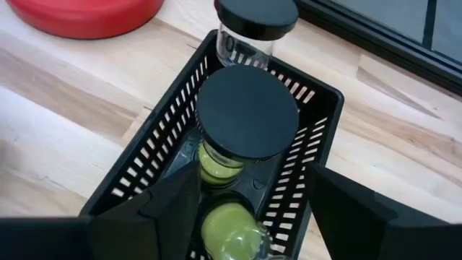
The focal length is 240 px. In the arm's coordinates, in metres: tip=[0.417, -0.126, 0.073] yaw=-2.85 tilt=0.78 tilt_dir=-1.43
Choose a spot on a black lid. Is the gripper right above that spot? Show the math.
Black lid: pixel (246, 112)
Going straight down, the gripper lands at: (253, 171)
Gap right in the picture ≈ -0.006 m
Gap up in the picture ≈ 0.021 m
Picture right, in the arm's axes = (cos(yaw), sin(yaw)) = (cos(-2.85), sin(-2.85)) = (-0.958, -0.287)
Picture up, in the arm's axes = (-sin(yaw), cos(yaw)) = (0.287, -0.958)
Move = gap right · picture right + gap up · picture up = -0.006 · (-0.958, -0.287) + 0.021 · (0.287, -0.958) = (0.012, -0.018) m
Target = tip + move = (0.417, -0.126) + (0.012, -0.018) = (0.429, -0.144) m
Distance to move = √(0.012² + (-0.018)²) = 0.022 m
Lined up (within 0.02 m)? 0.022 ≥ 0.02, so no
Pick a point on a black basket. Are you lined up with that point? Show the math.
Black basket: pixel (144, 156)
Going straight down, the gripper lands at: (253, 171)
Gap right in the picture ≈ -0.058 m
Gap up in the picture ≈ 0.018 m
Picture right, in the arm's axes = (cos(yaw), sin(yaw)) = (cos(-2.85), sin(-2.85)) = (-0.958, -0.287)
Picture up, in the arm's axes = (-sin(yaw), cos(yaw)) = (0.287, -0.958)
Move = gap right · picture right + gap up · picture up = -0.058 · (-0.958, -0.287) + 0.018 · (0.287, -0.958) = (0.061, -0.001) m
Target = tip + move = (0.417, -0.126) + (0.061, -0.001) = (0.478, -0.127) m
Distance to move = √(0.061² + (-0.001)²) = 0.061 m
Lined up (within 0.02 m)? 0.061 ≥ 0.02, so no
